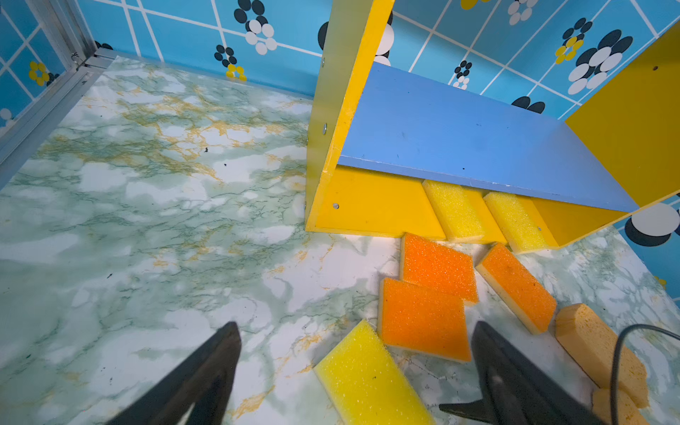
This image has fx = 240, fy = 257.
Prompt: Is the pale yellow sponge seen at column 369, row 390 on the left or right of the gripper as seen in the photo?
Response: right

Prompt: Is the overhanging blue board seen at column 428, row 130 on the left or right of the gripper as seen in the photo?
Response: right

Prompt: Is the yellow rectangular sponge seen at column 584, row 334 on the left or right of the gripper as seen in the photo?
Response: right

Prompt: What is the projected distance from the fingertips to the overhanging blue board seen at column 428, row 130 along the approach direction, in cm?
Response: approx. 24.6 centimeters

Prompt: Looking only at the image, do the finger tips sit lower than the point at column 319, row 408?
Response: no

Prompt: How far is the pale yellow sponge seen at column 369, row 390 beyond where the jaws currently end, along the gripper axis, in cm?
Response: approx. 7.2 centimeters

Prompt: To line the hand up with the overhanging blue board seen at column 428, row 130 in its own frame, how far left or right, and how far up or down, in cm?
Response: 9.9 centimeters right and 2.5 centimeters up

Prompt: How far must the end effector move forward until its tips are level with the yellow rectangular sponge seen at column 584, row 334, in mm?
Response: approx. 163 millimeters

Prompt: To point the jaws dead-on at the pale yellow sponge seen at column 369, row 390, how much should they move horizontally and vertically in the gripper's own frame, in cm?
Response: 1.9 centimeters right and 18.4 centimeters down

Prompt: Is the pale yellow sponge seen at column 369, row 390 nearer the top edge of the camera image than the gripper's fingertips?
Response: no

